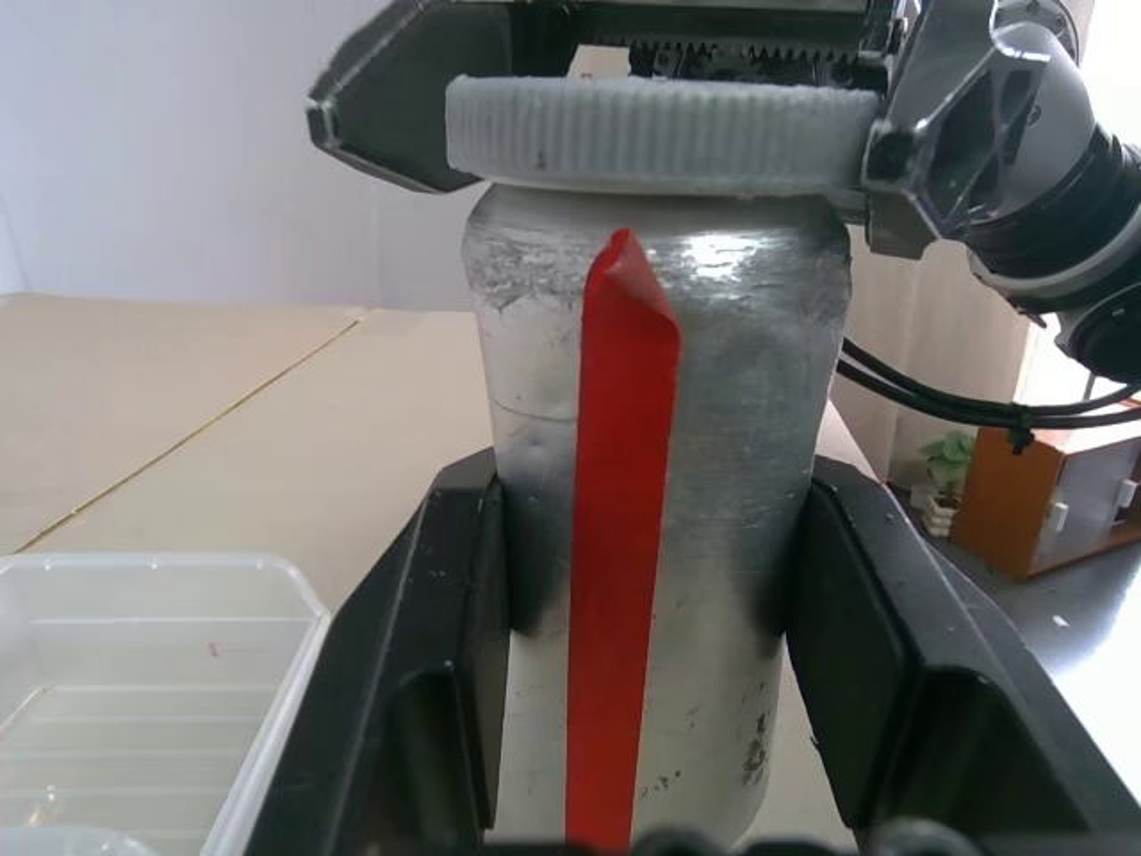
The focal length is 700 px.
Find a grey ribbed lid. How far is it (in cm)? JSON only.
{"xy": [628, 134], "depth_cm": 6.0}
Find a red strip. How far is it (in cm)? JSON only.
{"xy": [632, 339], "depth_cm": 6.4}
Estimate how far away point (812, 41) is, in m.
0.09
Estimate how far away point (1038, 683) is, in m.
0.06
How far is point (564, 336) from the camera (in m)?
0.07
